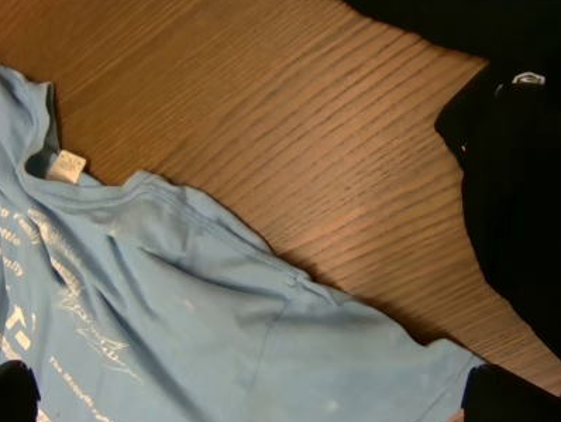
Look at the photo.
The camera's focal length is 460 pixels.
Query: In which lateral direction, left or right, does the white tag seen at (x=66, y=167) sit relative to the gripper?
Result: Left for the white tag seen at (x=66, y=167).
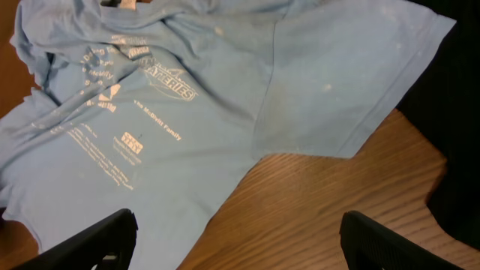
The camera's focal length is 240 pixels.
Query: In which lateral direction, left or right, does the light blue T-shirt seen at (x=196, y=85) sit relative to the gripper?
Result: Left for the light blue T-shirt seen at (x=196, y=85).
